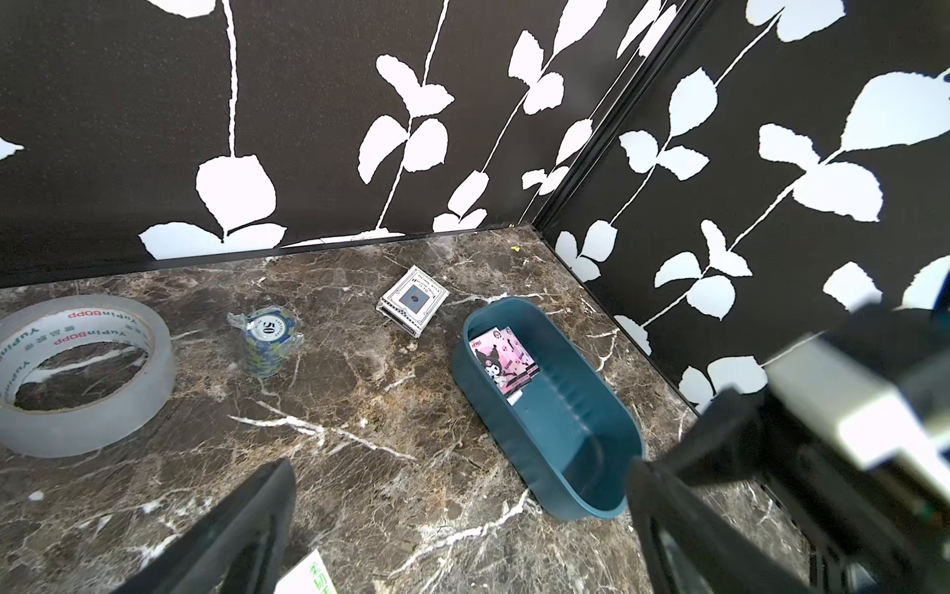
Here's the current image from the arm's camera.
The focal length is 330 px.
**Is the dark teal storage box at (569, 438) left or right of the gripper, and by how much?**
13.6cm right.

**Is the tape roll at (77, 431) left or right of the gripper, and by how much?**
25.6cm left.

**Is the grey square left or right of the gripper, and by how much?**
7.1cm left.

